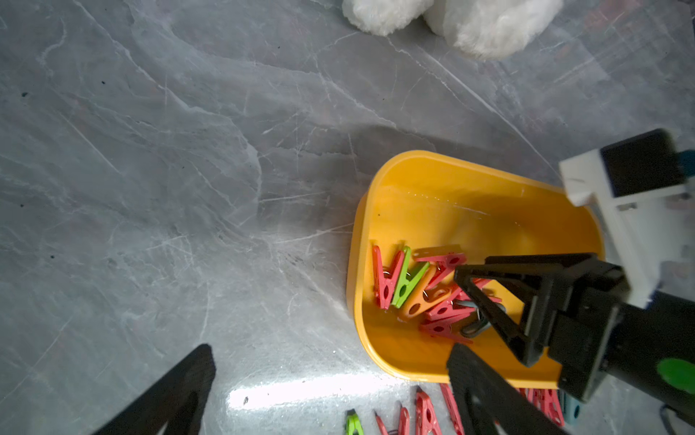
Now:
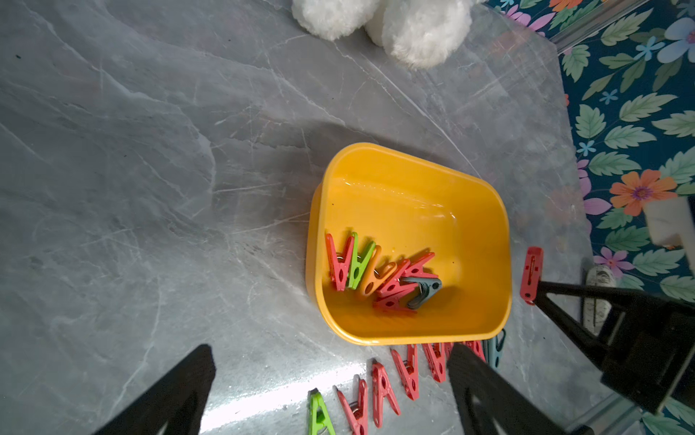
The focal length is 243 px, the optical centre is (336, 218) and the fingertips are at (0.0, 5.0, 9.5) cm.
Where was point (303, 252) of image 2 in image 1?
[345, 265]
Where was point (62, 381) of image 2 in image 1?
[128, 369]
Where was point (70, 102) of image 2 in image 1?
[141, 120]
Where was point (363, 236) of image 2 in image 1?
[415, 251]
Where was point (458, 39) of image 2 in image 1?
[546, 19]
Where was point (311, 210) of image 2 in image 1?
[355, 221]
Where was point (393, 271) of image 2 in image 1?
[445, 297]
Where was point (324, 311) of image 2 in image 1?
[360, 331]
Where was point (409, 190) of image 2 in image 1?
[470, 200]
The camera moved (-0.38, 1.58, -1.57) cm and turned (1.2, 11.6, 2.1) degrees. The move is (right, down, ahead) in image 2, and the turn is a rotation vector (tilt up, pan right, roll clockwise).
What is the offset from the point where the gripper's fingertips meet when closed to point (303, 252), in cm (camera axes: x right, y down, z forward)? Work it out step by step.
Match in image 1: (345, 265)
Lens distortion: small
Corrected for the turn = (345, 265) rotated by (-1.2, -11.6, -2.1) degrees = (297, 271)
Parallax in y = 271 − 252 = 19 px
Pixels from centre = 271 − 218 = 53 px
Depth = (focal length × move down − pixels from centre × move ahead) ÷ parallax = (243 × 1.58 − 53 × (-1.57)) ÷ 19 = (383.94 − (-83.21)) ÷ 19 = 467.15 ÷ 19 = 24.6 cm
Right of the camera ≈ -3.3 cm
Down from the camera ≈ 3.2 cm
Offset = (right, down, depth) − fingertips = (-3.3, 3.2, 24.6) − (0.0, 5.0, 9.5) = (-3.3, -1.8, 15.1) cm
Between the fingers? no
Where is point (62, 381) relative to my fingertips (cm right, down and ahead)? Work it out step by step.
Match in image 1: (128, 369)
Lens distortion: small
Corrected for the turn = (128, 369) rotated by (-1.2, -11.6, -2.1) degrees = (26, 424)
Parallax in y = 424 − 381 = 43 px
Pixels from centre = 424 − 218 = 206 px
Depth = (focal length × move down − pixels from centre × move ahead) ÷ parallax = (243 × 1.58 − 206 × (-1.57)) ÷ 43 = (383.94 − (-323.42)) ÷ 43 = 707.36 ÷ 43 = 16.5 cm
Right of the camera ≈ -18.7 cm
Down from the camera ≈ 10.5 cm
Offset = (right, down, depth) − fingertips = (-18.7, 10.5, 16.5) − (0.0, 5.0, 9.5) = (-18.7, 5.5, 7.0) cm
Between the fingers? no
